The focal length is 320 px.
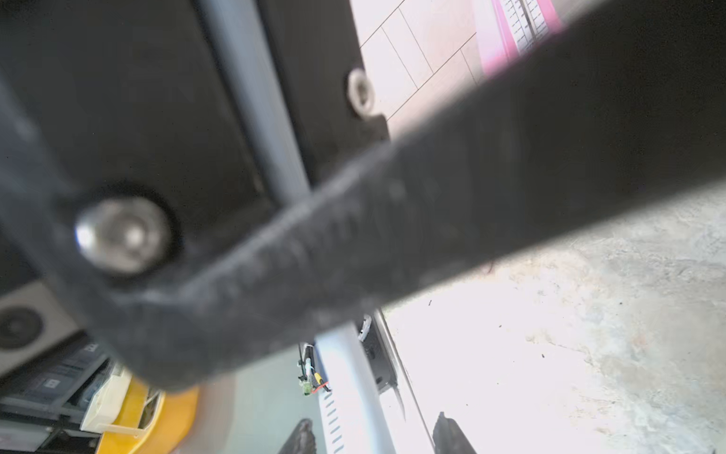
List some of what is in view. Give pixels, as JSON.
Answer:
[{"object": "toothbrush handle", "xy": [370, 421]}]

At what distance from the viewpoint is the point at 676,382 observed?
0.730ft

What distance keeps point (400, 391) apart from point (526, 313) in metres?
0.17

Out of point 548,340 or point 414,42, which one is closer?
point 548,340

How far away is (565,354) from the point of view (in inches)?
10.90

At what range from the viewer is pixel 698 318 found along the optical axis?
23.4cm

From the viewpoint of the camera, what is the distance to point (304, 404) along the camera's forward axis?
0.45m

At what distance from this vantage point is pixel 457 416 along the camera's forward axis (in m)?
0.31

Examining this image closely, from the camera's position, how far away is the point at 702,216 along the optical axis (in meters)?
0.27

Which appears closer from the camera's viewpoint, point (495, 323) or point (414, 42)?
point (495, 323)

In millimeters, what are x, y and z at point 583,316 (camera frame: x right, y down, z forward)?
(207, 79, 284)

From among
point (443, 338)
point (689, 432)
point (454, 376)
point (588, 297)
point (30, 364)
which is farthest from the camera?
point (443, 338)

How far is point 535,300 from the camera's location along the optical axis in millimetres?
319

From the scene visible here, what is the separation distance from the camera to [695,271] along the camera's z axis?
25.1 cm

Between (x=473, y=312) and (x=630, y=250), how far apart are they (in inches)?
6.29

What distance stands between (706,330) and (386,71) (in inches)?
21.41

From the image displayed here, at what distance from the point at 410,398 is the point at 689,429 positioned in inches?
9.22

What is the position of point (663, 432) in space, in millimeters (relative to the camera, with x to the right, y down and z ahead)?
(219, 139, 212)
